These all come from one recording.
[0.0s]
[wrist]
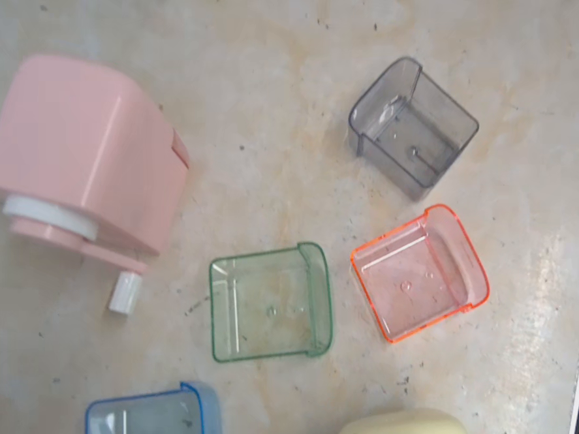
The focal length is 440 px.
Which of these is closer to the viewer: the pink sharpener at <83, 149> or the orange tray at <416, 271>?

the pink sharpener

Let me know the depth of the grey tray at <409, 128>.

26.4 centimeters

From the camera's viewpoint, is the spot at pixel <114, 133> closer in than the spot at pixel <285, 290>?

yes

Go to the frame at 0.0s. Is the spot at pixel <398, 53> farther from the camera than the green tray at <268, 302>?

yes

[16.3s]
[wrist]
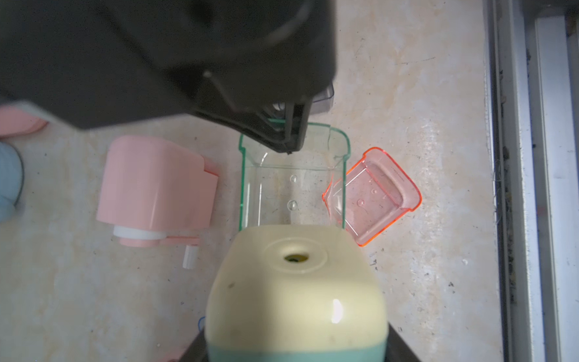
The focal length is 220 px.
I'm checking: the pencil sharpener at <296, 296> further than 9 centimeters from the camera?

no

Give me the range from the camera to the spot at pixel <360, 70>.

21.5 centimeters

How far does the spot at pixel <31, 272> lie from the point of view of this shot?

24.7 centimeters

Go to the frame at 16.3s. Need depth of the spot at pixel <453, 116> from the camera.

19.4 centimeters

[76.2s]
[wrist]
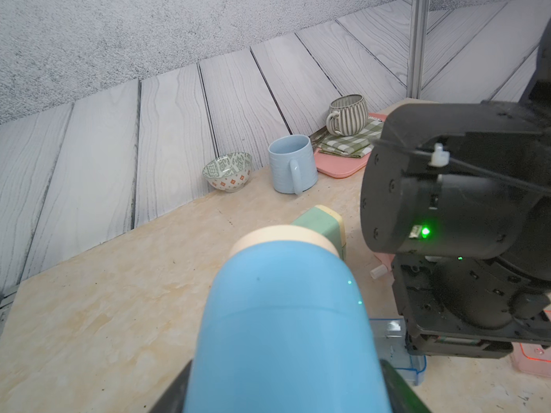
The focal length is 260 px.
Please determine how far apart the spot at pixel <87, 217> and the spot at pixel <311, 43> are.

61.7 centimeters

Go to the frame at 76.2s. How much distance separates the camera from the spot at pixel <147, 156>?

56.1 centimeters

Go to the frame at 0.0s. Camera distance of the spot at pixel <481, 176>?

25.6 centimeters

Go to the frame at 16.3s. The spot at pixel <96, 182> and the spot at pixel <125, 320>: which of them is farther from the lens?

the spot at pixel <96, 182>

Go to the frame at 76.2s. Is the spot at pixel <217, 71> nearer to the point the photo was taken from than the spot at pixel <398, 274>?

no

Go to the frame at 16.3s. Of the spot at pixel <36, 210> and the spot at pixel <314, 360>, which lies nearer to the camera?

the spot at pixel <314, 360>

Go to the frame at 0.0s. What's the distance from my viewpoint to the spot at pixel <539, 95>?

26.8 centimeters

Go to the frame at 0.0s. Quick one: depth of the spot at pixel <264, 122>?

28.3 centimeters

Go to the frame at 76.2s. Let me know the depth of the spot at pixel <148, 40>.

51.4 centimeters

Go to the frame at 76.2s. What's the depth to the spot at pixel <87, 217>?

54.2 centimeters

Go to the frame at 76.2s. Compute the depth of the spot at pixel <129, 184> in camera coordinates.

56.0 centimeters

